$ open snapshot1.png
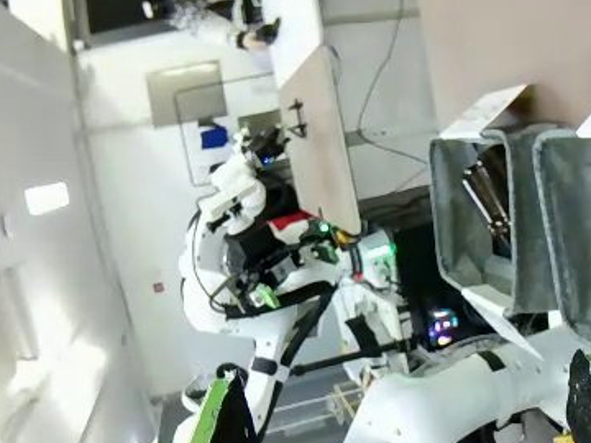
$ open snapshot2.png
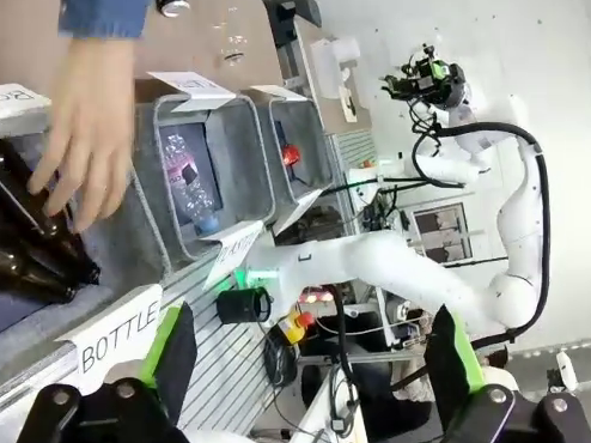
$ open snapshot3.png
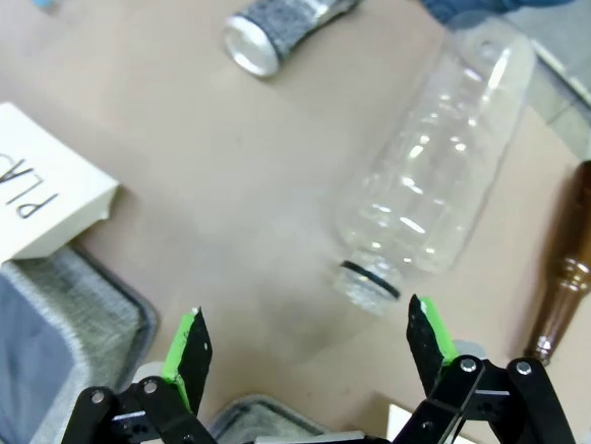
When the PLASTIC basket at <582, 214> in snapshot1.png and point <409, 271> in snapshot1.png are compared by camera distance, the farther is point <409, 271> in snapshot1.png.
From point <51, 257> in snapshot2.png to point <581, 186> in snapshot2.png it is 3.6 m.
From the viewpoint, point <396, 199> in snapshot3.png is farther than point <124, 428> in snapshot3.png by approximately 0.2 m.
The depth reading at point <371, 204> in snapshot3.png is 0.3 m.
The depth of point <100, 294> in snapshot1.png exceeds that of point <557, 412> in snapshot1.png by 4.2 m.
